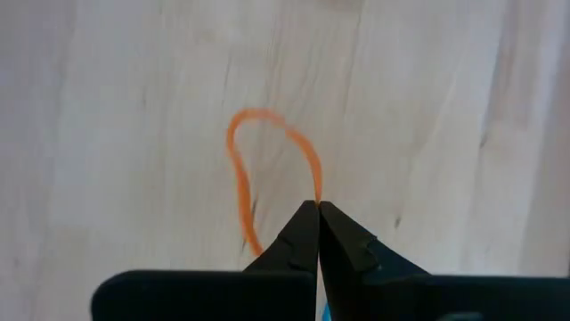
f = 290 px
Looking at pixel (526, 78) and pixel (58, 111), the one further back is pixel (526, 78).
From where the picture was taken, pixel (205, 70) is about 5.8 in away.
The camera is separated from pixel (373, 252) by 2.6 in.
When pixel (79, 162) and pixel (272, 252) are compared by camera distance, the farther is pixel (79, 162).
